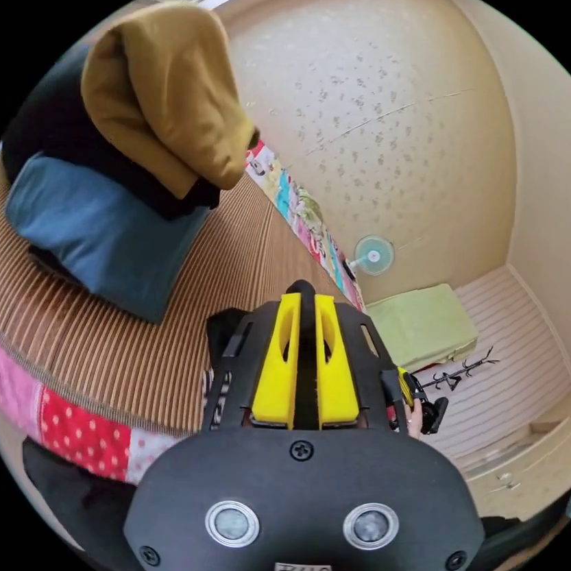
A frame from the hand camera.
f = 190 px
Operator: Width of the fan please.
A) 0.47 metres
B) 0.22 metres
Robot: A) 0.47 metres
